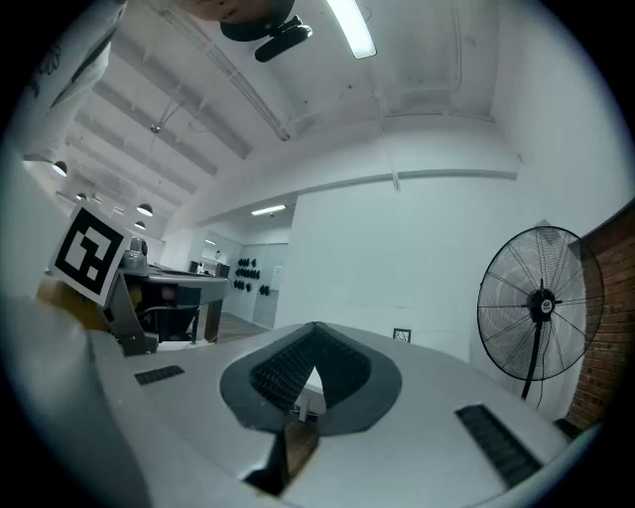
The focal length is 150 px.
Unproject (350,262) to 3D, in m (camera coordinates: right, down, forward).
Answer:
(0.274, 0.104, 1.167)

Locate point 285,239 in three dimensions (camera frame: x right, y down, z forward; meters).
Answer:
(-0.855, -0.269, 4.045)

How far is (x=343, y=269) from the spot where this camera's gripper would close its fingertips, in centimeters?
109.7

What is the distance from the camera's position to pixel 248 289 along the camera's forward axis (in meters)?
4.446

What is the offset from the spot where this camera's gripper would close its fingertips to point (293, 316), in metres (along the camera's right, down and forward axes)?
(-0.192, 0.521, 1.108)

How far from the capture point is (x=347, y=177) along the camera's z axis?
4.702 feet

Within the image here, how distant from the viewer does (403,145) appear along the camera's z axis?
125.1 centimetres

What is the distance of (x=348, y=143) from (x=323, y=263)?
153.9 cm

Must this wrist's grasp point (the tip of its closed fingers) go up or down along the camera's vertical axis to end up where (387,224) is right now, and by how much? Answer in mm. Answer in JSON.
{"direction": "up", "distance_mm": 253}

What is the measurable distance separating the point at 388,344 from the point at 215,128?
12.292ft

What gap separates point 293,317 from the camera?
1.209 m

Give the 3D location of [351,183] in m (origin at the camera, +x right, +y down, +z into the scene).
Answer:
(0.363, -0.681, 1.437)

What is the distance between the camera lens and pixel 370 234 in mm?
1175

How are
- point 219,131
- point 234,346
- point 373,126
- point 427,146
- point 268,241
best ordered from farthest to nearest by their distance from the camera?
1. point 268,241
2. point 219,131
3. point 373,126
4. point 427,146
5. point 234,346

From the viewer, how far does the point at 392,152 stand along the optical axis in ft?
4.216

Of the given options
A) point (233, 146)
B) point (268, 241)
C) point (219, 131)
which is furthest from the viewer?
point (268, 241)

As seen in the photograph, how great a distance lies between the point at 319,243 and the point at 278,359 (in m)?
1.307

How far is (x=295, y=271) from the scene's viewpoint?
54.10 inches

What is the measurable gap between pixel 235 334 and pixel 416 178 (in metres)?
4.164

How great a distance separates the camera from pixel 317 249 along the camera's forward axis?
53.19 inches

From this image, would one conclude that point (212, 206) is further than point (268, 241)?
No

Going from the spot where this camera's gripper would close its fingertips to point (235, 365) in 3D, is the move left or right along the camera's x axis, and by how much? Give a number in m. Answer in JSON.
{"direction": "left", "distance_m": 0.027}

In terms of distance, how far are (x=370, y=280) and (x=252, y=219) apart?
4.702 meters

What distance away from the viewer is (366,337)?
0.080m

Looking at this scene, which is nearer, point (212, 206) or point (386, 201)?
point (386, 201)

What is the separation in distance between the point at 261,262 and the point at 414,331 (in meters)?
4.401

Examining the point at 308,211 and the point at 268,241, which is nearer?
the point at 308,211
